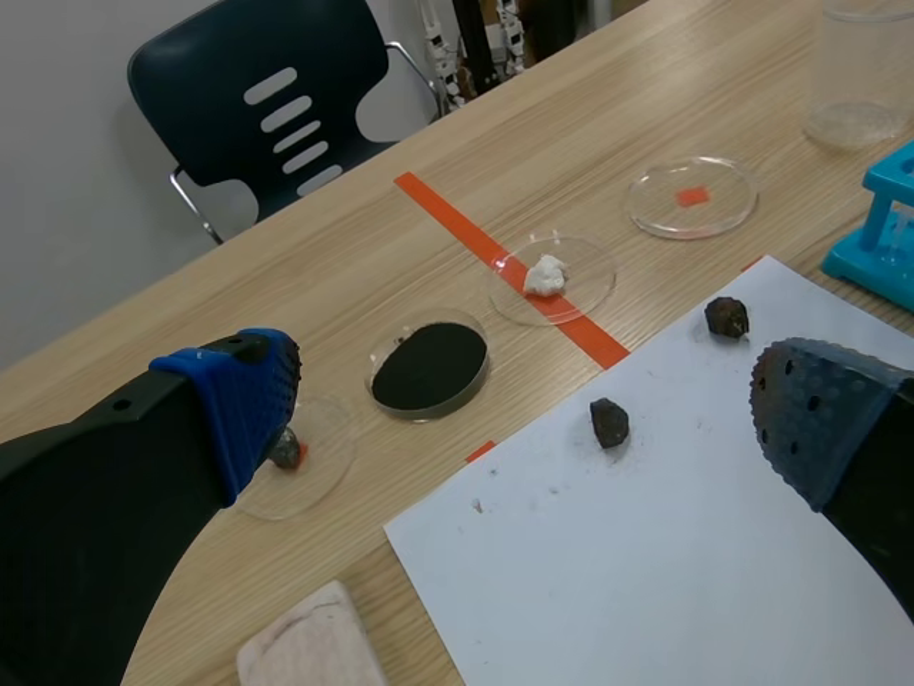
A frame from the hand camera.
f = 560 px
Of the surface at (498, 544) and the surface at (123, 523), the surface at (498, 544) is lower.
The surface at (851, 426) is 20cm above the table.
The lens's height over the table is 29cm.
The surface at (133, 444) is 24cm above the table.
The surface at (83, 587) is 23cm above the table.
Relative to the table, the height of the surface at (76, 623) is 23cm.
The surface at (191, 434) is 23cm above the table.
